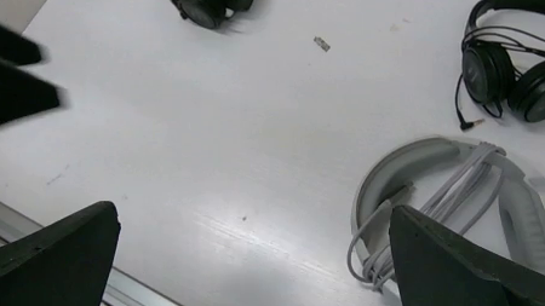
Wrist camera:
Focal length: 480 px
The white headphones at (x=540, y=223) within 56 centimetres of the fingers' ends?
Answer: yes
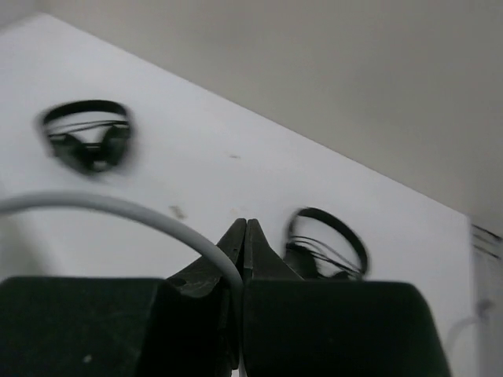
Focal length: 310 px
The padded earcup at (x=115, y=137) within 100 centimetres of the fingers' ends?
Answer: yes
